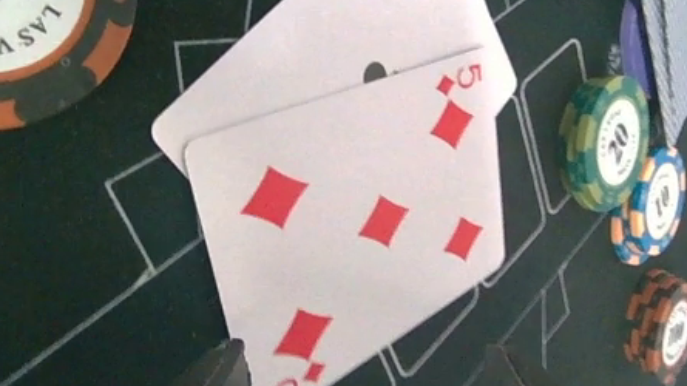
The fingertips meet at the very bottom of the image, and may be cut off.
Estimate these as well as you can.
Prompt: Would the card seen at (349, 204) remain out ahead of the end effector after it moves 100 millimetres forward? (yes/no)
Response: no

